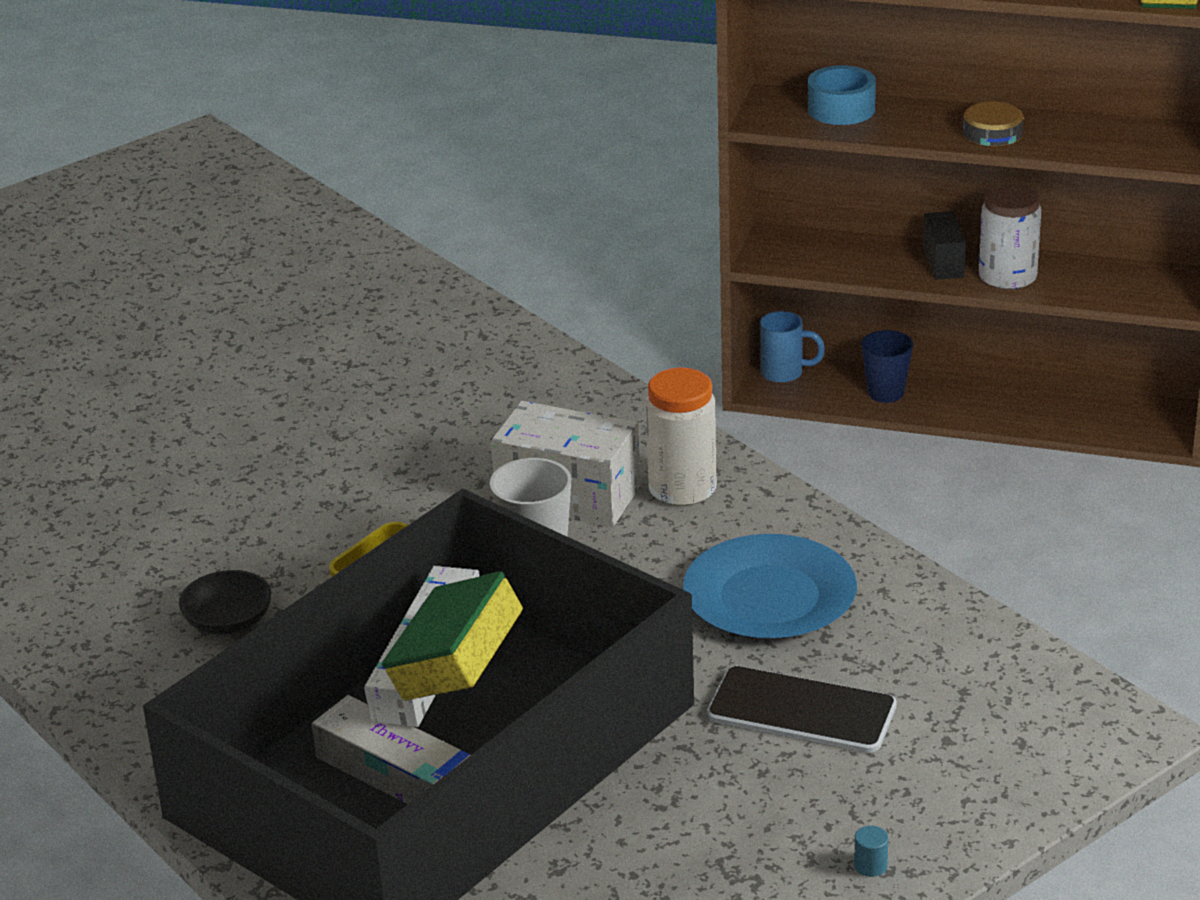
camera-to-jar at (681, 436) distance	240 cm
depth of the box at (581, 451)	241 cm
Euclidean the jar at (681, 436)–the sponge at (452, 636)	43 cm
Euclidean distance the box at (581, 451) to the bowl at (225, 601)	36 cm
